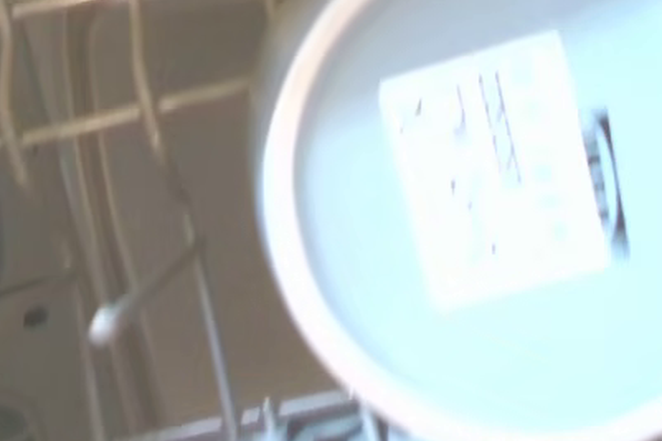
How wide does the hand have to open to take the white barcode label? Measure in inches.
1.0 in

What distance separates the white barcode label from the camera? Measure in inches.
5.7 in

